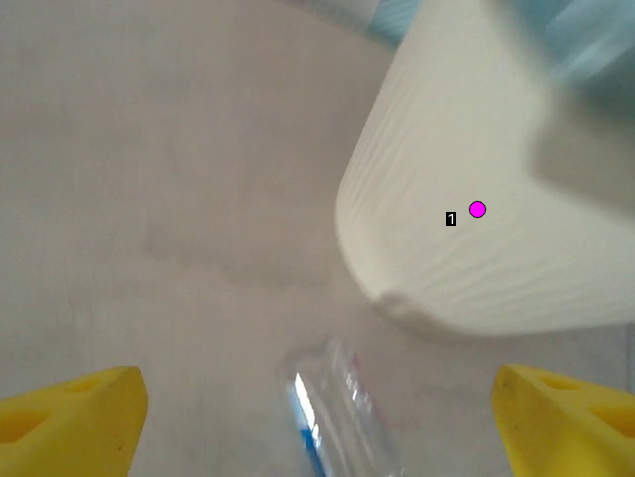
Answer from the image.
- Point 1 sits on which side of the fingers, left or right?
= right
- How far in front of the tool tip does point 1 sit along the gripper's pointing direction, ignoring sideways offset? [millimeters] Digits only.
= 102
